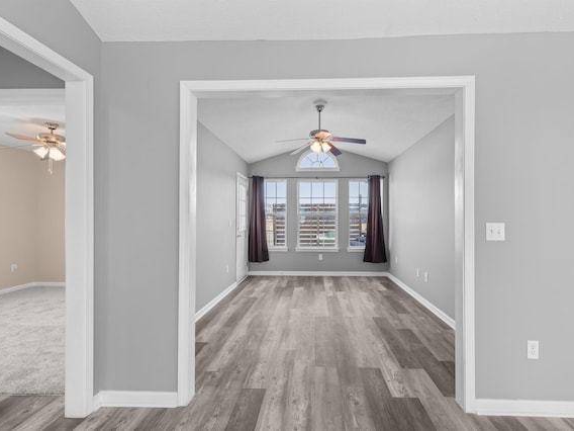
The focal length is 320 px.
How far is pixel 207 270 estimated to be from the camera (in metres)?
4.41

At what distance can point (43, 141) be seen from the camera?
3.81 metres

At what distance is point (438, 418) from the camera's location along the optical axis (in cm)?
192

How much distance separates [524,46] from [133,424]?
339 cm

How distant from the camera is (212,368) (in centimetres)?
264

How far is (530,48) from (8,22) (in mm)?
2869

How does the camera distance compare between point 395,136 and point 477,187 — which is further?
point 395,136

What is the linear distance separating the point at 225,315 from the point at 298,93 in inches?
118

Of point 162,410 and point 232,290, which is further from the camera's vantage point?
point 232,290

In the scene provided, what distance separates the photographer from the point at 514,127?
1982 millimetres

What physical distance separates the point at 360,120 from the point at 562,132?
2.95 meters

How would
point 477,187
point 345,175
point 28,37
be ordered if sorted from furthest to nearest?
point 345,175 → point 477,187 → point 28,37

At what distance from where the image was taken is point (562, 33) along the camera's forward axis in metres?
1.94

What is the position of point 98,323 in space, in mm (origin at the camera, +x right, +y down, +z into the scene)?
(-1233, 707, 2153)

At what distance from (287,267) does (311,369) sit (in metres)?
4.48

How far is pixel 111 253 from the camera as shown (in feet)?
7.24

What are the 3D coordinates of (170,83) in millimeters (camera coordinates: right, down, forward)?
(-784, -891, 2193)

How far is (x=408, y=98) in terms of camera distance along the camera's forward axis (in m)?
3.57

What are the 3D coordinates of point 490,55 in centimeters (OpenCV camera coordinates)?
(132, -103, 200)

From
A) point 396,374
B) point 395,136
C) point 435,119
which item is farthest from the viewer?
point 395,136

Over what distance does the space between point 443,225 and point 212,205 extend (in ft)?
10.3

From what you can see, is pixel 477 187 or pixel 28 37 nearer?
pixel 28 37

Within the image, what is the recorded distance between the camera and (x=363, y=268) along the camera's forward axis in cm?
686
